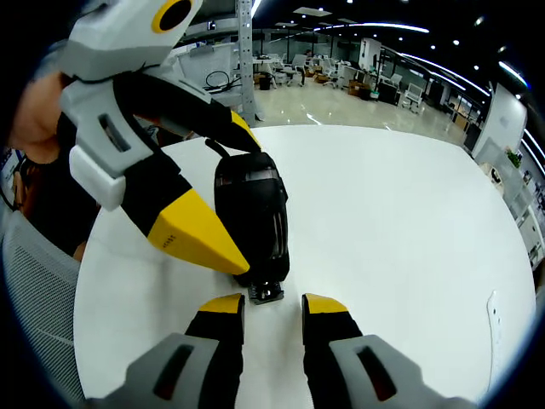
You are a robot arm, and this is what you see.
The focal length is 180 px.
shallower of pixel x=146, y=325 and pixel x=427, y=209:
Pixel x=146, y=325
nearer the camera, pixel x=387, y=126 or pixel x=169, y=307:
Pixel x=169, y=307
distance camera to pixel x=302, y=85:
357.6 centimetres
